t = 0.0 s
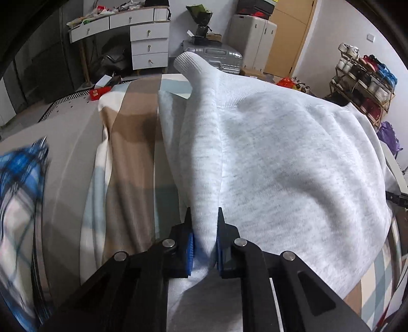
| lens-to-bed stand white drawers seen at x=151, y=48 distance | 1018 millimeters |
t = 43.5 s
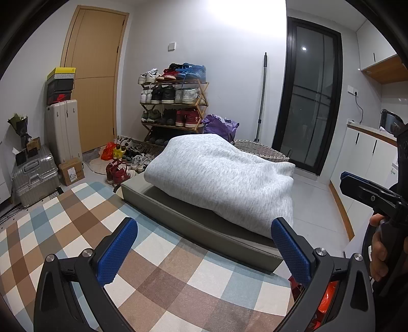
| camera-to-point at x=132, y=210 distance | 334 millimeters |
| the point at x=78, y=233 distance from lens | 237 millimeters |
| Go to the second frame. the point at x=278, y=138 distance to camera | 1364 millimeters |
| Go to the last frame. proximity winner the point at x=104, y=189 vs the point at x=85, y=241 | the point at x=85, y=241 |
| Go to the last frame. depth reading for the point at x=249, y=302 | 178 millimeters |
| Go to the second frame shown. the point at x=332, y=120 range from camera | 1087 millimeters |
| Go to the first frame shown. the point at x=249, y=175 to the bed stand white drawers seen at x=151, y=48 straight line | 1547 millimeters |
